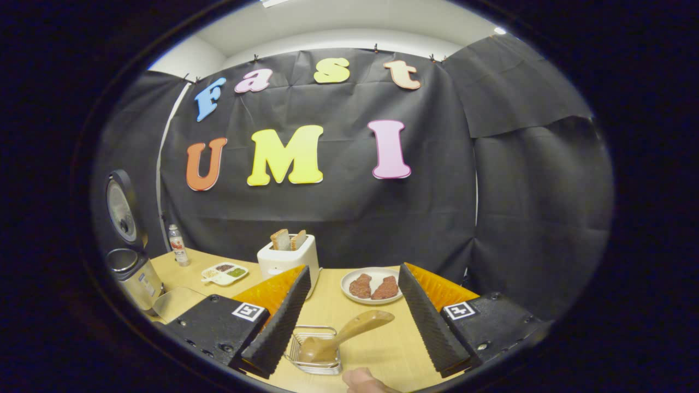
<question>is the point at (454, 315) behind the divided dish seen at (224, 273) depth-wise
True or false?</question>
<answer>False.</answer>
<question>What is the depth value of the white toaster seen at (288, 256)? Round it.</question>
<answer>40 centimeters.</answer>
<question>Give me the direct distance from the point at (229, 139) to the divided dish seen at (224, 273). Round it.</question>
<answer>71 centimeters.</answer>
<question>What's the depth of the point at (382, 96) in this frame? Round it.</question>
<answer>73 centimeters.</answer>
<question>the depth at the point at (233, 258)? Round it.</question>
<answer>69 centimeters.</answer>
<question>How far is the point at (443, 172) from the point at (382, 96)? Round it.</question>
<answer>52 centimeters.</answer>
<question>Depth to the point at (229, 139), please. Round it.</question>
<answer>69 centimeters.</answer>
